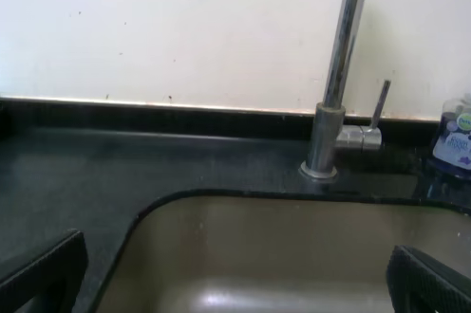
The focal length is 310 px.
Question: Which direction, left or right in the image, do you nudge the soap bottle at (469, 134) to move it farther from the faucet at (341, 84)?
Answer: right

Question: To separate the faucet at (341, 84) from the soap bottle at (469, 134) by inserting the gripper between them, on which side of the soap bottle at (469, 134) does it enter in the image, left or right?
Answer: left

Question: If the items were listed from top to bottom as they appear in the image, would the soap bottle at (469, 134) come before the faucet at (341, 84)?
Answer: no

